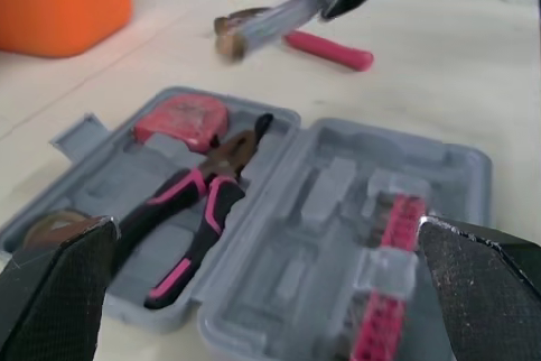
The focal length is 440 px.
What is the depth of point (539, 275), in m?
0.069
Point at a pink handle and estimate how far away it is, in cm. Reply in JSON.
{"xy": [330, 52], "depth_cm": 43.8}
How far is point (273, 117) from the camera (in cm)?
33.1
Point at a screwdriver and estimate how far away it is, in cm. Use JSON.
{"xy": [268, 18], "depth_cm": 18.8}
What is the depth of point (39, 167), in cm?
32.5
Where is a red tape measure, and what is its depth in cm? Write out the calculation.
Position in the image: (184, 117)
Edge pixels: (148, 114), (226, 129)
Size in pixels = √((226 − 148)² + (129 − 114)²) = 79 px
True size ≈ 6.0 cm
Depth = focal length × true size / size in pixels = 440 × 6.0 / 79 = 33.4 cm
